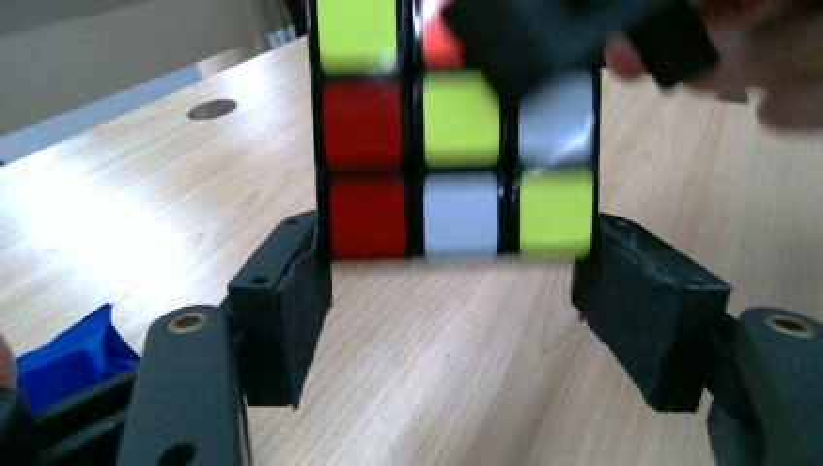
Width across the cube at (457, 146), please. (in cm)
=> 1.7 centimetres
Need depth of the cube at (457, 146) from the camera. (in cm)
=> 9.3 centimetres
